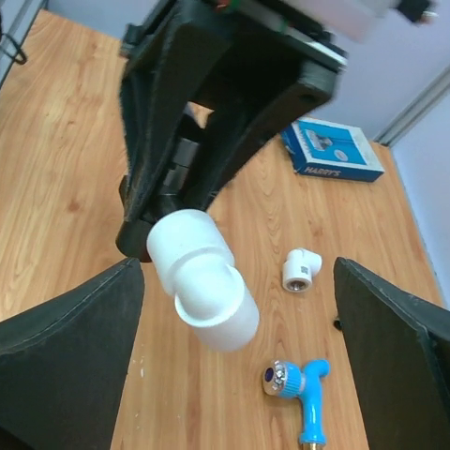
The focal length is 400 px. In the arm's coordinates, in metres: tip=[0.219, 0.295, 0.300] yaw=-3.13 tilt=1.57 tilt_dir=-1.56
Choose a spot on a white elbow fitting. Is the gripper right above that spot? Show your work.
White elbow fitting: at (189, 252)
Where the gripper would land: (186, 313)
Offset right in the picture ≈ -0.006 m
Offset up in the picture ≈ 0.025 m
Picture right, in the arm's axes = (cos(yaw), sin(yaw)) = (cos(-3.13), sin(-3.13)) = (-1.000, -0.012)
Picture up, in the arm's axes = (-sin(yaw), cos(yaw)) = (0.012, -1.000)
Move = offset right × picture right + offset up × picture up = -0.006 × (-1.000, -0.012) + 0.025 × (0.012, -1.000) = (0.006, -0.025) m
Goal = tip + move = (0.219, 0.295) + (0.006, -0.025) = (0.225, 0.270) m
Distance to move = √(0.006² + (-0.025)²) = 0.026 m
Lined up (within 0.02 m)? 0.026 ≥ 0.02, so no
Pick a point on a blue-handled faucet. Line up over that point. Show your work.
Blue-handled faucet: at (292, 382)
Where the gripper would land: (186, 313)
Offset right in the picture ≈ 0.195 m
Offset up in the picture ≈ 0.060 m (measured in the arm's xy plane; from this camera angle, the point appears below the landing spot)
Picture right, in the arm's axes = (cos(yaw), sin(yaw)) = (cos(-3.13), sin(-3.13)) = (-1.000, -0.012)
Picture up, in the arm's axes = (-sin(yaw), cos(yaw)) = (0.012, -1.000)
Move = offset right × picture right + offset up × picture up = 0.195 × (-1.000, -0.012) + 0.060 × (0.012, -1.000) = (-0.194, -0.062) m
Goal = tip + move = (0.219, 0.295) + (-0.194, -0.062) = (0.025, 0.233) m
Distance to move = √((-0.194)² + (-0.062)²) = 0.204 m
Lined up before the move (within 0.02 m)? 0.204 ≥ 0.02, so no
